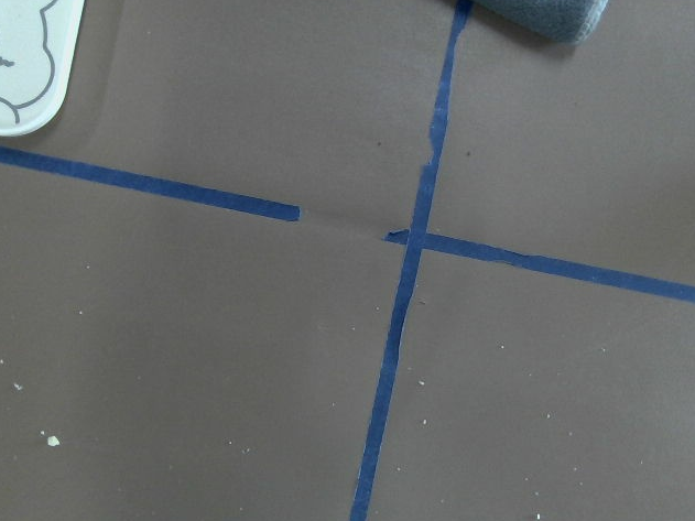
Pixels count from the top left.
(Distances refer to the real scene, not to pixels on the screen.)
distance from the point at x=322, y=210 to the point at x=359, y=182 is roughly 1.1 in
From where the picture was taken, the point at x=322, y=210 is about 12.2 in away.
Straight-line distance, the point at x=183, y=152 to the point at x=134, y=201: 1.6 in.
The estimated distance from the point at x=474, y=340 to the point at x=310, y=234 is 4.7 in.
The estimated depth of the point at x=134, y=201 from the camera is 12.0 in.
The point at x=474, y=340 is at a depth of 12.3 in.
